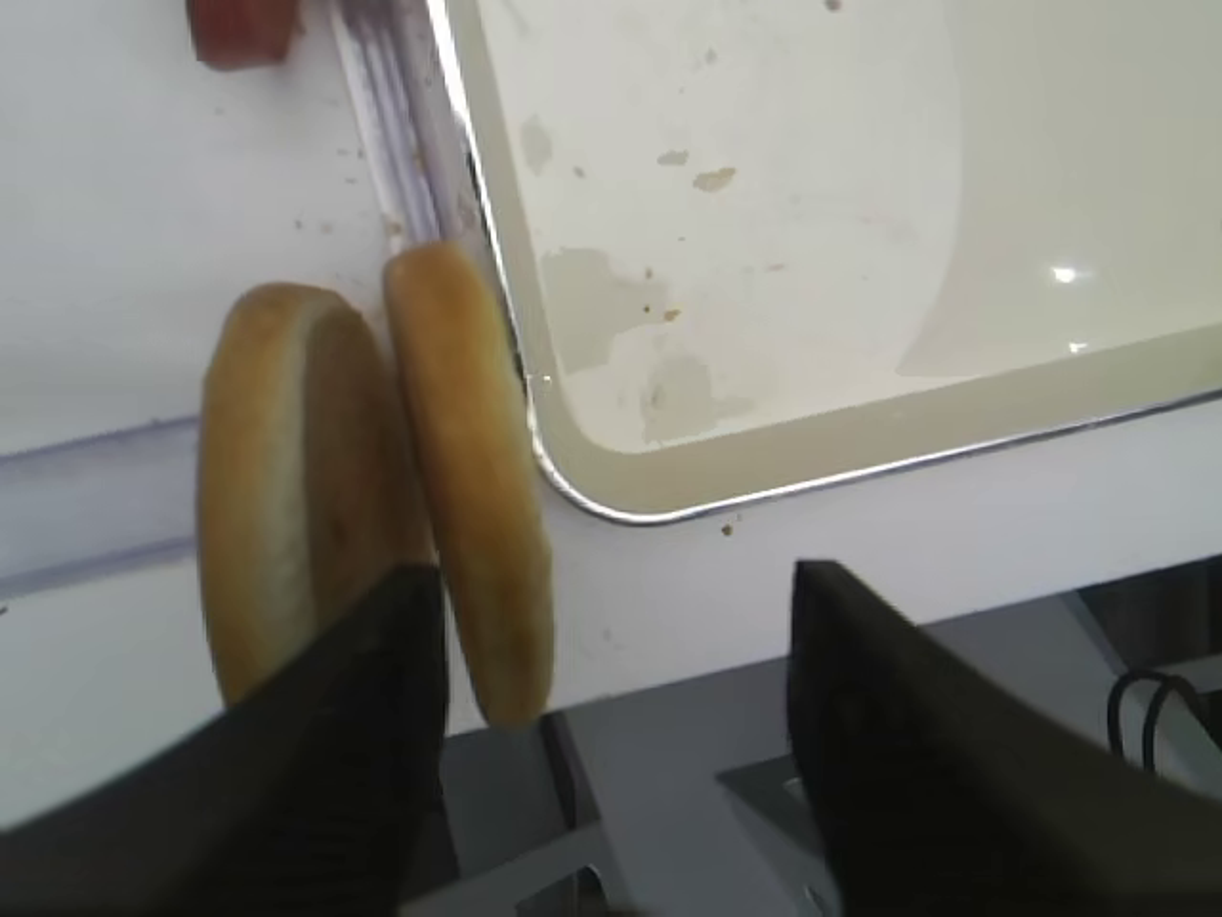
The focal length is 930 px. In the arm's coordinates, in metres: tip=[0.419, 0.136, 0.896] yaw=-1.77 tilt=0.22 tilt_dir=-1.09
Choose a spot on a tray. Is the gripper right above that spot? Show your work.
Tray: at (804, 413)
Where the gripper would land: (534, 424)
Error right in the image ≈ 0.073 m
Error up in the image ≈ -0.003 m
Image right, in the arm's axes = (cos(yaw), sin(yaw)) = (cos(-1.77), sin(-1.77)) = (-0.198, -0.980)
Image up, in the arm's axes = (-sin(yaw), cos(yaw)) = (0.980, -0.198)
Move = error right · image right + error up · image up = 0.073 · (-0.198, -0.980) + (-0.003) · (0.980, -0.198) = (-0.017, -0.071) m
New position = tip + move = (0.419, 0.136) + (-0.017, -0.071) = (0.402, 0.065) m
Distance to move = √((-0.017)² + (-0.071)²) = 0.073 m
Lined up (within 0.02 m)? 0.073 ≥ 0.02, so no
